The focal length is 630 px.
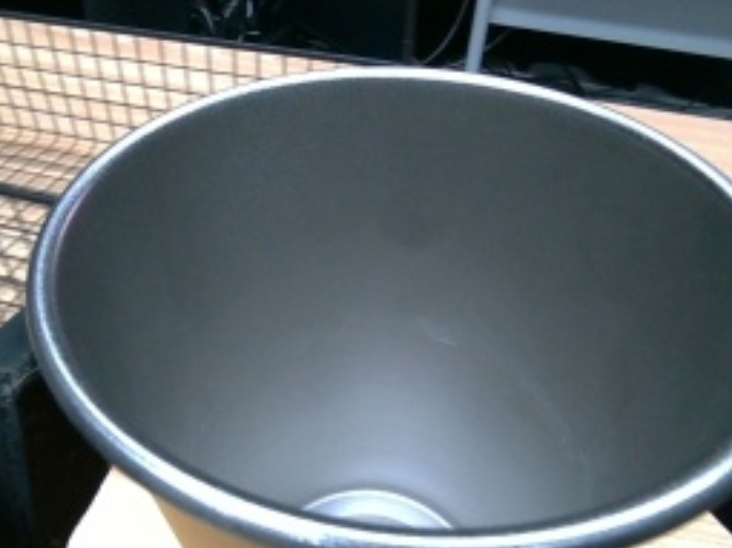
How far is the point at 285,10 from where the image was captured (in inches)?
76.78

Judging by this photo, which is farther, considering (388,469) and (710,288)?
(388,469)

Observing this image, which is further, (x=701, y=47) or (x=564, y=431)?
(x=701, y=47)

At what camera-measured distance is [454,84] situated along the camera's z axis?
9.9cm

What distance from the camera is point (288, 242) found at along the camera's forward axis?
10.8cm

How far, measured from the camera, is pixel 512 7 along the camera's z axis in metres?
1.628

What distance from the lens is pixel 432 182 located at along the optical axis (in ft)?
0.352

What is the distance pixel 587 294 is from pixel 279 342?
0.054 metres

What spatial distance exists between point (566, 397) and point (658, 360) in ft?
0.063

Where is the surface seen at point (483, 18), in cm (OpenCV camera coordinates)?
(30.3, -66.4, 164.4)

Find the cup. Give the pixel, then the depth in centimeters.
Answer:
(411,311), 12.3 centimeters

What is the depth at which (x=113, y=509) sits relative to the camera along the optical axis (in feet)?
0.621

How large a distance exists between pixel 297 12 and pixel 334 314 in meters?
2.037

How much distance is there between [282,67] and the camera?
45.0 centimetres

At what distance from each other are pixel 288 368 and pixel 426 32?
1.937 m

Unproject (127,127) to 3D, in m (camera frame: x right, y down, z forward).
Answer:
(-0.145, -0.089, 0.373)

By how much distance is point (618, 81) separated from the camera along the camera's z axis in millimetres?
2016
